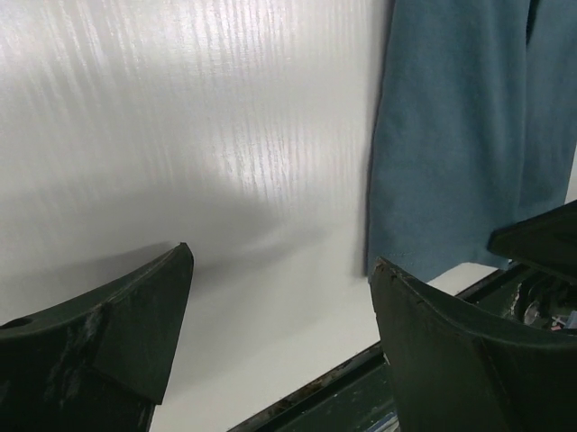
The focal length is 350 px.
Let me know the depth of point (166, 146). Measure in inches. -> approximately 5.3in
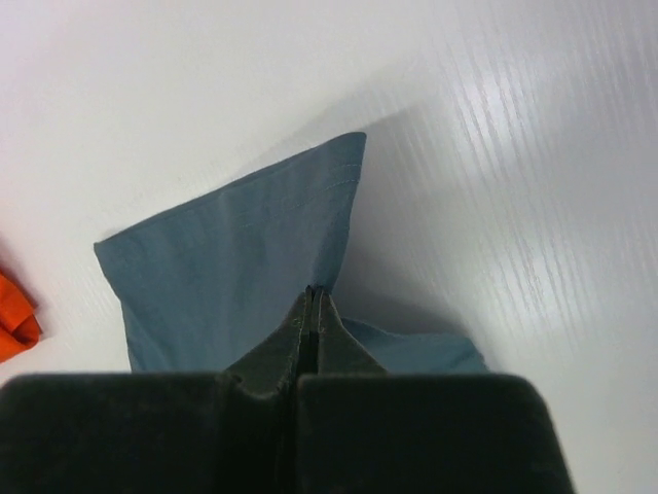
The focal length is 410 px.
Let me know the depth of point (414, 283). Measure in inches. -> approximately 8.6in
